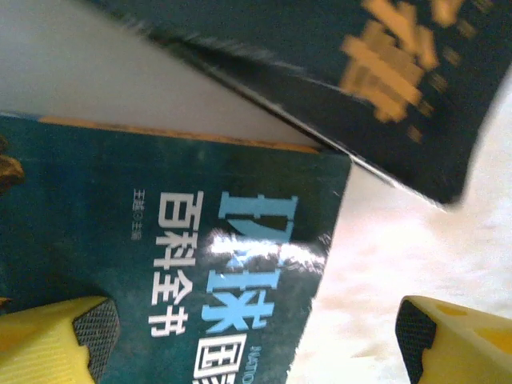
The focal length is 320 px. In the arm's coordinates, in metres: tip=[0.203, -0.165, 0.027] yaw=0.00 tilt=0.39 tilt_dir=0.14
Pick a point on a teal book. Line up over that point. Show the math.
Teal book: pixel (160, 265)
Going straight down, the gripper lands at: (240, 286)
Error right in the image ≈ -0.024 m
Error up in the image ≈ 0.013 m
Image right, in the arm's axes = (cos(yaw), sin(yaw)) = (cos(0.00), sin(0.00)) = (1.000, 0.000)
Image up, in the arm's axes = (-sin(yaw), cos(yaw)) = (0.000, 1.000)
Move = error right × image right + error up × image up = -0.024 × (1.000, 0.000) + 0.013 × (0.000, 1.000) = (-0.024, 0.013) m
Goal = tip + move = (0.203, -0.165) + (-0.024, 0.013) = (0.179, -0.152) m
Distance to move = √((-0.024)² + 0.013²) = 0.027 m
Lined up to begin with (within 0.02 m)? 0.027 ≥ 0.02, so no
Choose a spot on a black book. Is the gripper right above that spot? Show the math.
Black book: pixel (361, 72)
Going straight down, the gripper lands at: (240, 286)
Error right in the image ≈ 0.032 m
Error up in the image ≈ 0.065 m
Image right, in the arm's axes = (cos(yaw), sin(yaw)) = (cos(0.00), sin(0.00)) = (1.000, 0.000)
Image up, in the arm's axes = (-sin(yaw), cos(yaw)) = (0.000, 1.000)
Move = error right × image right + error up × image up = 0.032 × (1.000, 0.000) + 0.065 × (0.000, 1.000) = (0.032, 0.065) m
Goal = tip + move = (0.203, -0.165) + (0.032, 0.065) = (0.235, -0.100) m
Distance to move = √(0.032² + 0.065²) = 0.072 m
Lined up (within 0.02 m)? 0.072 ≥ 0.02, so no
